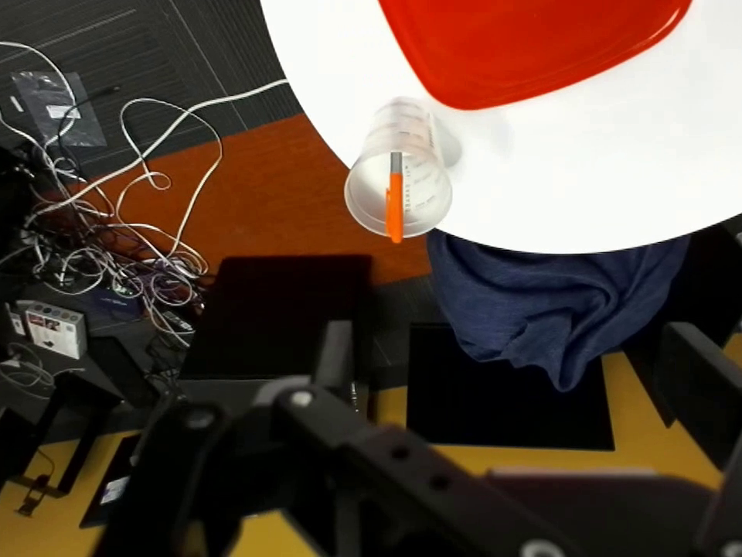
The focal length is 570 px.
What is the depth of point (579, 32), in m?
0.483
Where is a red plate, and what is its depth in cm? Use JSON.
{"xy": [496, 51], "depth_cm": 49.9}
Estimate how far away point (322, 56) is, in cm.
53.3
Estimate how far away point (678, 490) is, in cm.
9.2
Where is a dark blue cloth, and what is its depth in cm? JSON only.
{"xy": [541, 310], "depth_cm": 82.9}
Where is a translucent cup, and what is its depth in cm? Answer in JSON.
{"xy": [407, 132], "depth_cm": 47.8}
